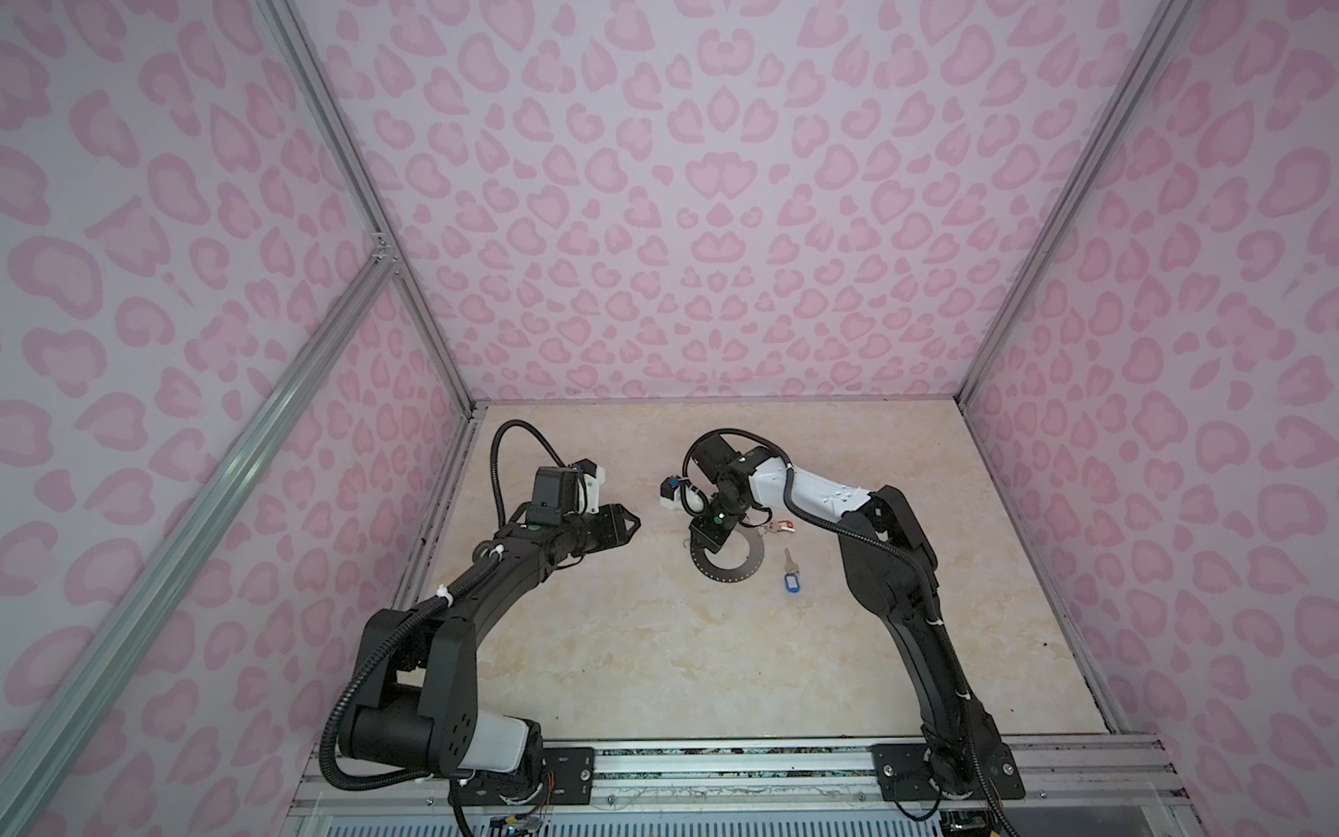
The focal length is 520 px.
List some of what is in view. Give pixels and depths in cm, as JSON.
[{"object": "key with blue tag", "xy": [792, 584], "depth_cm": 92.6}]
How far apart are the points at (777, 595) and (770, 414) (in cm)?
43.6
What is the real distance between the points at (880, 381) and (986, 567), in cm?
46.9
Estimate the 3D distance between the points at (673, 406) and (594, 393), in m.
0.196
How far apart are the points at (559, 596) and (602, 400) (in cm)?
49.2
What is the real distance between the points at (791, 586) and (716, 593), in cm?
13.4
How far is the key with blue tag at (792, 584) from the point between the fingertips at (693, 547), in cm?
19.1
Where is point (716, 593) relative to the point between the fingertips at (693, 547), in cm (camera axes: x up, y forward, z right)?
-7.3, -4.6, 4.1
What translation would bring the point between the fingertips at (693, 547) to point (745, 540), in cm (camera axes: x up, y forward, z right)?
0.8, 2.0, 10.0
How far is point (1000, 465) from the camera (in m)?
1.146
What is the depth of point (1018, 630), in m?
0.875
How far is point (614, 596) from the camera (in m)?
0.926
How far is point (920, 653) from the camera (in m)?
0.622
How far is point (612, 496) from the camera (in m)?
1.059
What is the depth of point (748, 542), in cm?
99.4
